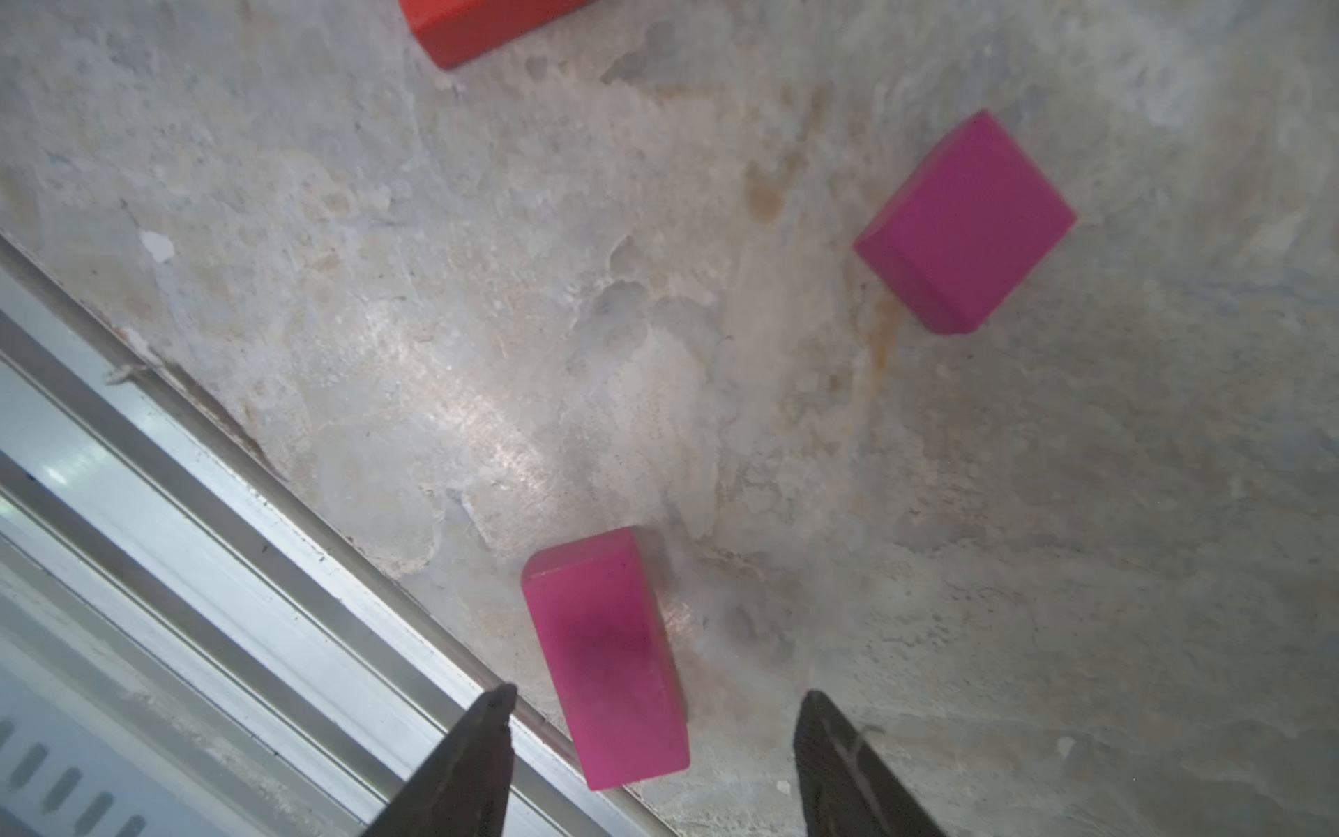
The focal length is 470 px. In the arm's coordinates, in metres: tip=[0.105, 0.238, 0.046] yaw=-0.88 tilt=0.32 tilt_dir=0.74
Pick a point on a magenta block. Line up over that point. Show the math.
Magenta block: at (973, 219)
Spot straight below the gripper: (655, 643)
Gap right in the picture ≈ 0.067 m
Gap up in the picture ≈ 0.094 m
Picture right, in the arm's axes = (cos(yaw), sin(yaw)) = (cos(-0.88), sin(-0.88)) = (0.637, -0.771)
Picture up, in the arm's axes = (-sin(yaw), cos(yaw)) = (0.771, 0.637)
Move = gap right × picture right + gap up × picture up = 0.067 × (0.637, -0.771) + 0.094 × (0.771, 0.637) = (0.115, 0.008) m
Goal = tip + move = (0.105, 0.238) + (0.115, 0.008) = (0.220, 0.246) m
Distance to move = √(0.115² + 0.008²) = 0.115 m
Lined up before moving (within 0.02 m)? 0.115 ≥ 0.02, so no
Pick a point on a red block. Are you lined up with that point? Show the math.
Red block: at (457, 27)
Spot straight below the gripper: (655, 643)
Gap right in the picture ≈ -0.043 m
Gap up in the picture ≈ 0.130 m
Picture right, in the arm's axes = (cos(yaw), sin(yaw)) = (cos(-0.88), sin(-0.88)) = (0.637, -0.771)
Picture up, in the arm's axes = (-sin(yaw), cos(yaw)) = (0.771, 0.637)
Move = gap right × picture right + gap up × picture up = -0.043 × (0.637, -0.771) + 0.130 × (0.771, 0.637) = (0.073, 0.116) m
Goal = tip + move = (0.105, 0.238) + (0.073, 0.116) = (0.178, 0.354) m
Distance to move = √(0.073² + 0.116²) = 0.137 m
Lined up (within 0.02 m)? 0.137 ≥ 0.02, so no
